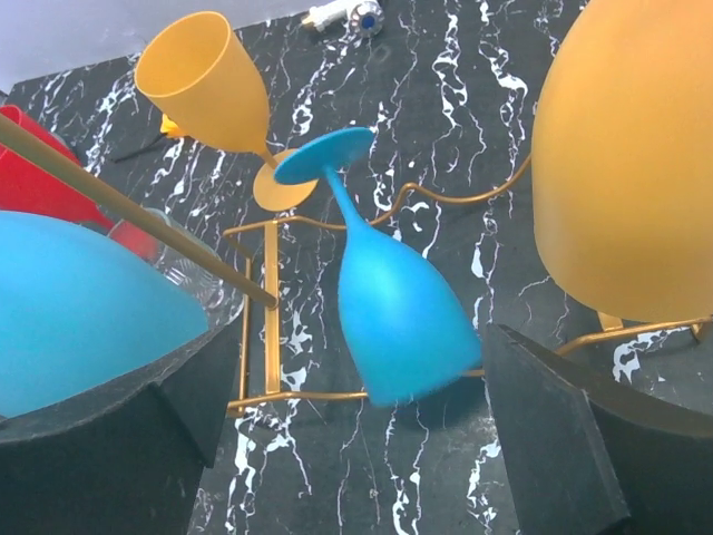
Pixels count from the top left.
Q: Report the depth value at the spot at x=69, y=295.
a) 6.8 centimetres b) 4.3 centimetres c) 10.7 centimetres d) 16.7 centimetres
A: d) 16.7 centimetres
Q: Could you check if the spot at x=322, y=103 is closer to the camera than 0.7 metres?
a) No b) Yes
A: b) Yes
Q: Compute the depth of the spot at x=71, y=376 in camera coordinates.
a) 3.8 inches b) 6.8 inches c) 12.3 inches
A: b) 6.8 inches
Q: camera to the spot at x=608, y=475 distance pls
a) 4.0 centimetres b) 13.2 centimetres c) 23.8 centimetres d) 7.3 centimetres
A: d) 7.3 centimetres
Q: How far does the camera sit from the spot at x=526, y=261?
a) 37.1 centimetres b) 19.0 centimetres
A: a) 37.1 centimetres
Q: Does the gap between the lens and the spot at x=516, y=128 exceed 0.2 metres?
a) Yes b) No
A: a) Yes
